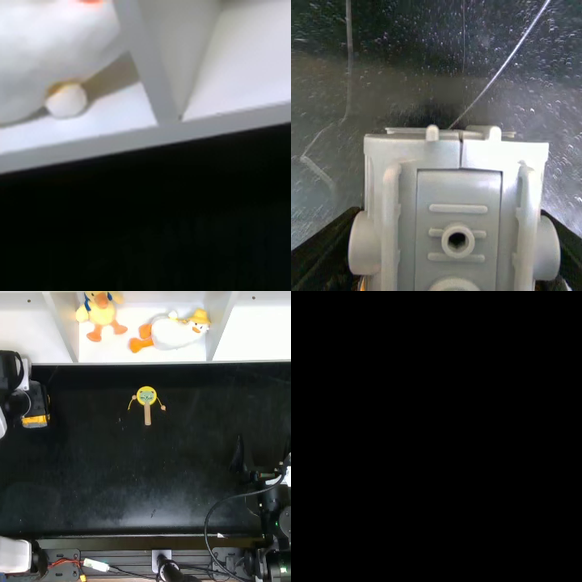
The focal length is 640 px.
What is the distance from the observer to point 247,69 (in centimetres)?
34.9

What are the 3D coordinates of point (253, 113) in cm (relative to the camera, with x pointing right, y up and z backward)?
(5.3, 1.6, -31.0)

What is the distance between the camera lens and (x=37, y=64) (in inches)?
13.92

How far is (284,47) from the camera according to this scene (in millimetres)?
357

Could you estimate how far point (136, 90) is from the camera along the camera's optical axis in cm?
36.1

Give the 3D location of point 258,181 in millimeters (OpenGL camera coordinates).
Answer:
(73, -23, -408)

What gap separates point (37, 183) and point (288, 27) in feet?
0.73

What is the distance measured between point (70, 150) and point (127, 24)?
0.272ft

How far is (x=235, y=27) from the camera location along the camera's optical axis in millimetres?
406

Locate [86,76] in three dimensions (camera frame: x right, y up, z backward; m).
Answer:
(-0.031, 0.039, -0.363)

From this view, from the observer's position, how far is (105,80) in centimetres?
38.2

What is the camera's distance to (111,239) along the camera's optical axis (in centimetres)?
41.7

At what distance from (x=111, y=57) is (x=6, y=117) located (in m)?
0.07

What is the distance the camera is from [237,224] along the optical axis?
38.3 cm

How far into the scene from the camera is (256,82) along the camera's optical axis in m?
0.33
